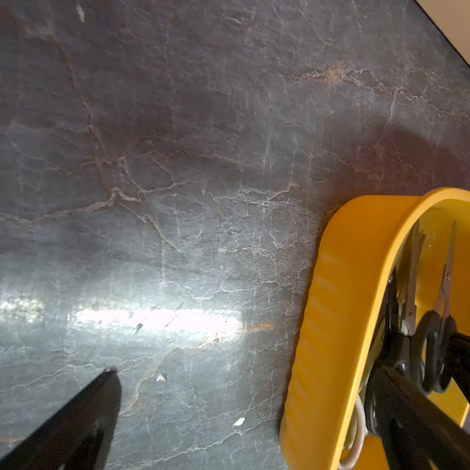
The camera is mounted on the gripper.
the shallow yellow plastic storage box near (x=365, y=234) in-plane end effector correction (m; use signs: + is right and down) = (0.070, -0.017)
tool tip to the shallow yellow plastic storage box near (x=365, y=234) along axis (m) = 0.076
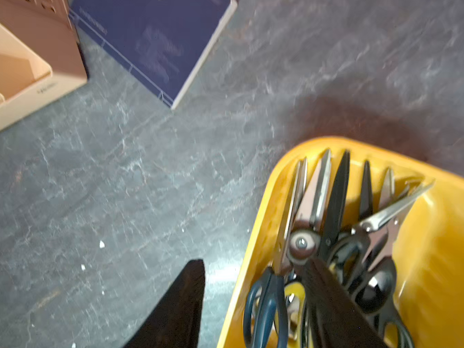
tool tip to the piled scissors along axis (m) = 0.084
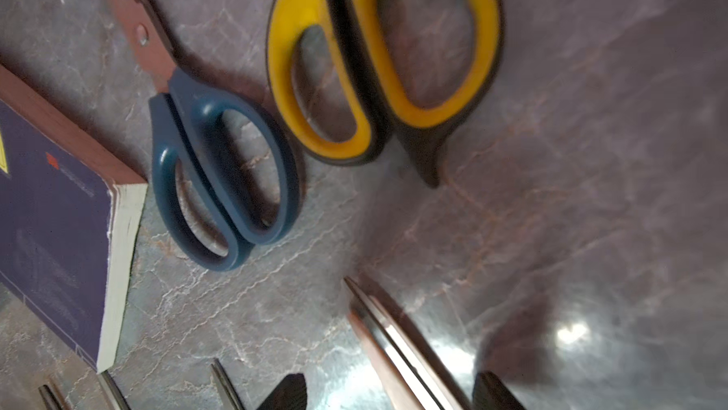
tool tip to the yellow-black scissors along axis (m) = 0.025
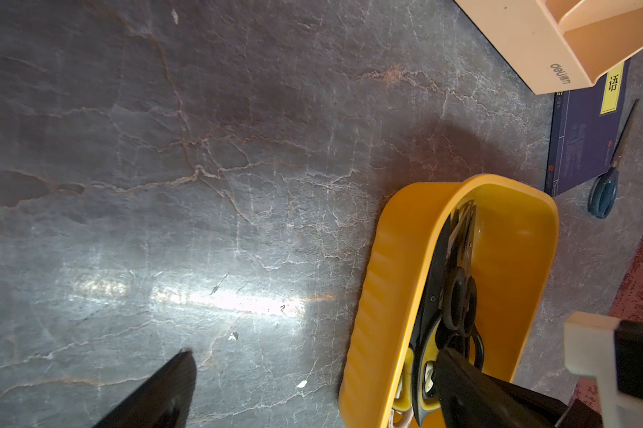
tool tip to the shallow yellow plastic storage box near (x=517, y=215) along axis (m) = 0.141
